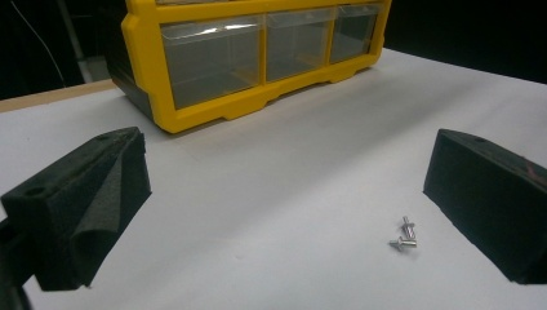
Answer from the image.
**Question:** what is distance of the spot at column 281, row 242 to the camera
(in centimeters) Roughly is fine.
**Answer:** 19 centimeters.

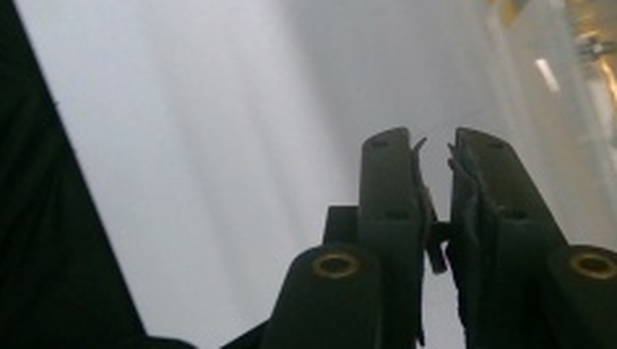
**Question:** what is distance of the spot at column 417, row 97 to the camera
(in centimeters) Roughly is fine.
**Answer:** 42 centimeters.

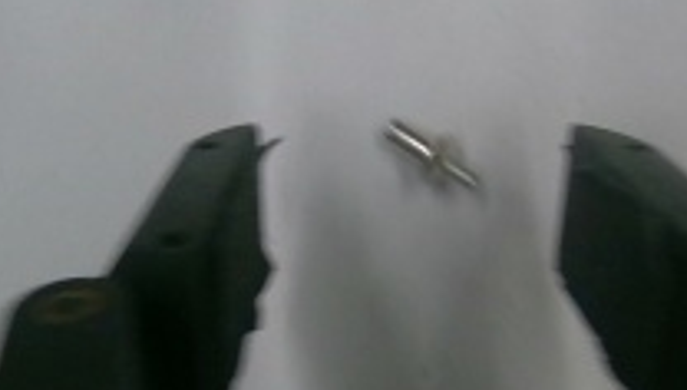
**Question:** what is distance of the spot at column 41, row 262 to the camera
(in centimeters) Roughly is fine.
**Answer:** 13 centimeters.

